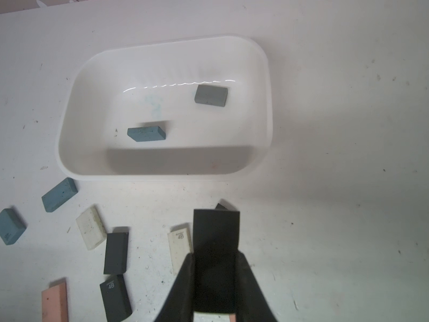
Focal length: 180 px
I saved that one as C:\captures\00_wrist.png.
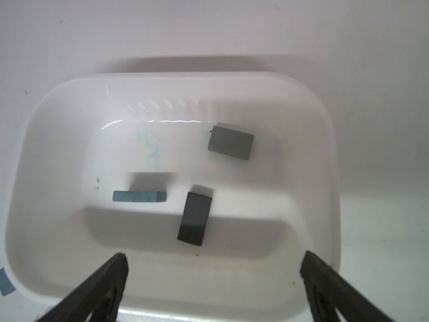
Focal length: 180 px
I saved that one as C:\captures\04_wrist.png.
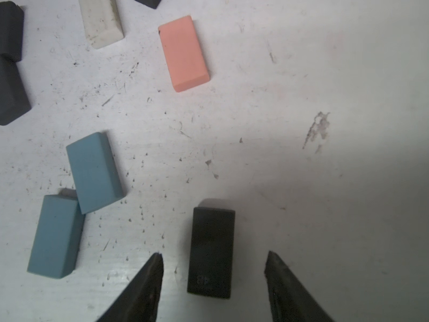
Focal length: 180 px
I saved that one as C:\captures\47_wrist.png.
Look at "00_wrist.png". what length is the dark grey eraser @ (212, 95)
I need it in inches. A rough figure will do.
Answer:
2
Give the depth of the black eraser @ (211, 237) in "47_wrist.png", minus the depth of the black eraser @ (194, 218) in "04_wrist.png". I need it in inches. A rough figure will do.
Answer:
-3
